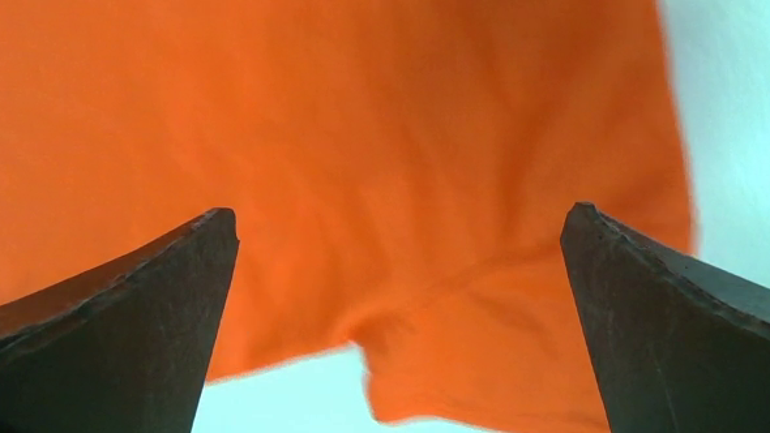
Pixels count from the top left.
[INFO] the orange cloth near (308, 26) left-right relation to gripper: Left.
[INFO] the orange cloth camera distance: 0.27 meters.
